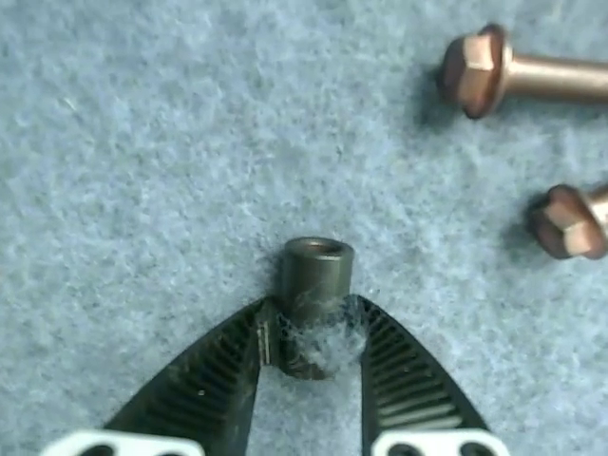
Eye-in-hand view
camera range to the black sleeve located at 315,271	0.099 m
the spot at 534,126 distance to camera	0.108 m
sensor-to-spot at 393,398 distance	0.088 m
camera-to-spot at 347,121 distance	0.108 m
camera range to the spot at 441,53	0.104 m
